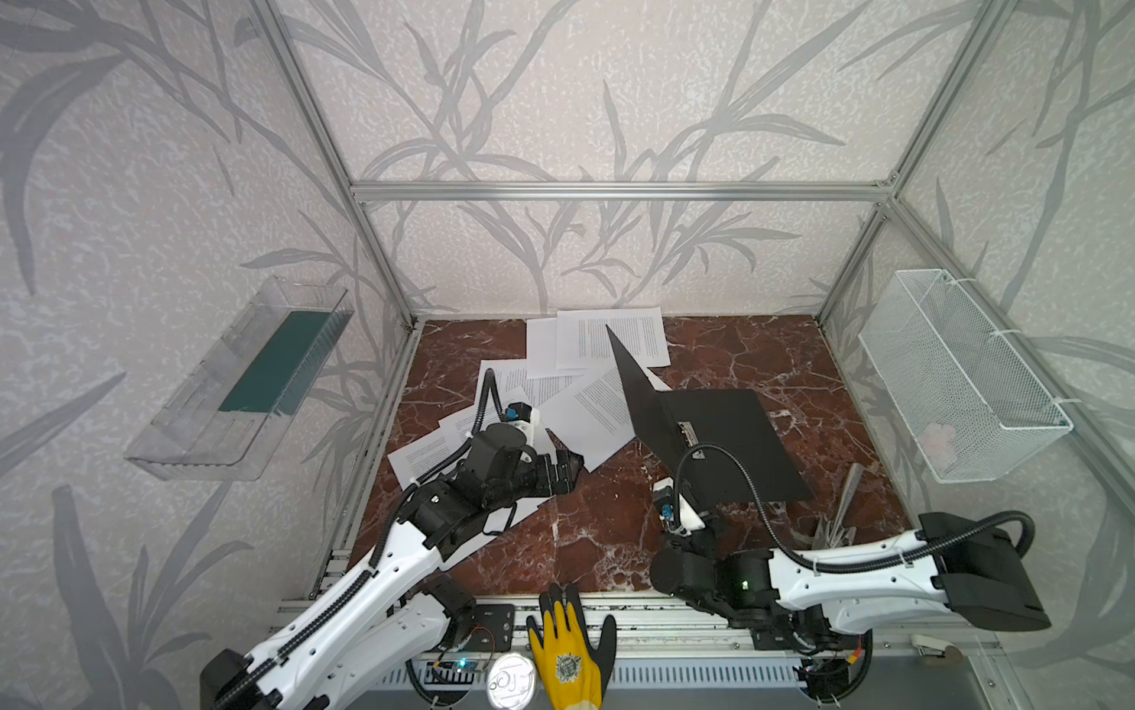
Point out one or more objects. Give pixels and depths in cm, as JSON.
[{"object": "printed paper back underneath", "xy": [541, 335], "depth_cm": 118.9}, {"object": "yellow black work glove", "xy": [560, 623], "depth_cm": 73.9}]
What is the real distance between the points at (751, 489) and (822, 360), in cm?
72.8
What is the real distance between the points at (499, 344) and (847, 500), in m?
0.897
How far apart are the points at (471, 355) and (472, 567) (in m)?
0.534
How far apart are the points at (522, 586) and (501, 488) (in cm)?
31.7
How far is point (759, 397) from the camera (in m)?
1.076
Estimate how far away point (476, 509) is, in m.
0.544
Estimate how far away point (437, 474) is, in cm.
58.2
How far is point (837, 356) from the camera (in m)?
1.216
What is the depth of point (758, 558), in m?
0.576
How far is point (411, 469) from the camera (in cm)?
94.6
